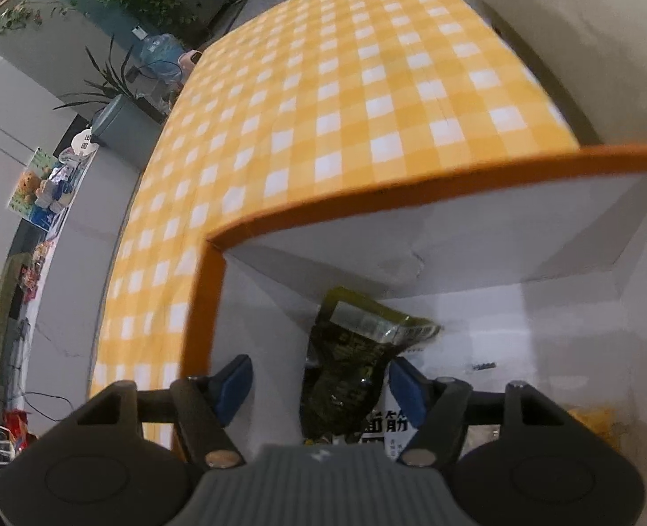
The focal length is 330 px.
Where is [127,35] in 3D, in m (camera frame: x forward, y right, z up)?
(1.730, -1.437, 1.724)

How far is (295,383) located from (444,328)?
0.097 metres

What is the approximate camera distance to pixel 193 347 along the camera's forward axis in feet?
0.451

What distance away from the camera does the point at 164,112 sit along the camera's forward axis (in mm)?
1818

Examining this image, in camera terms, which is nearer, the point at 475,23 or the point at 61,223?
the point at 475,23

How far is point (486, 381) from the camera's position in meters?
0.165

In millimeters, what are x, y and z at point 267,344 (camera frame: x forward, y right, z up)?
(181, -31, -45)

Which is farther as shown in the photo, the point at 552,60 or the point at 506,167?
the point at 552,60

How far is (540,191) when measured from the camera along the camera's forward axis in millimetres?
101

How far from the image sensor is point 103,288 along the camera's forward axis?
131.7cm

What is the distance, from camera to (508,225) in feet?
0.409

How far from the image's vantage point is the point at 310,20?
19.12 inches

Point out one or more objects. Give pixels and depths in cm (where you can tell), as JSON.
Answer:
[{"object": "dark green snack pack", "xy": [349, 367]}, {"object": "checked cloth", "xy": [349, 95], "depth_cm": 32.8}, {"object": "orange box", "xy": [416, 186], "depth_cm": 11.2}, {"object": "clear wrapper", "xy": [480, 435]}]

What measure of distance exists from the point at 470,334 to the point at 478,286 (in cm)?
2.9

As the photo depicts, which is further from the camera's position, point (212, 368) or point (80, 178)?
point (80, 178)

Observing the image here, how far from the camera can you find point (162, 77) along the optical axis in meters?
2.029

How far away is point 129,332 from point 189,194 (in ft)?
0.618

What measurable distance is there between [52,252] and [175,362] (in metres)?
1.333
